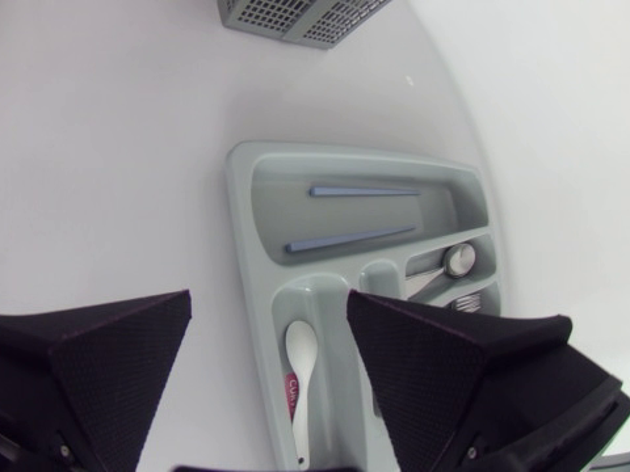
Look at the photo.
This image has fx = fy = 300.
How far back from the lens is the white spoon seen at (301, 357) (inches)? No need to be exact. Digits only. 8
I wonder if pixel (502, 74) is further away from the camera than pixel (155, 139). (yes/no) Yes
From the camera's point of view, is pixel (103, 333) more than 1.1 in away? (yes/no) Yes
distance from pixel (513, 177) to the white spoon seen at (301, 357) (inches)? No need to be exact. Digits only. 25
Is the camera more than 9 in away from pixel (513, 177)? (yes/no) Yes
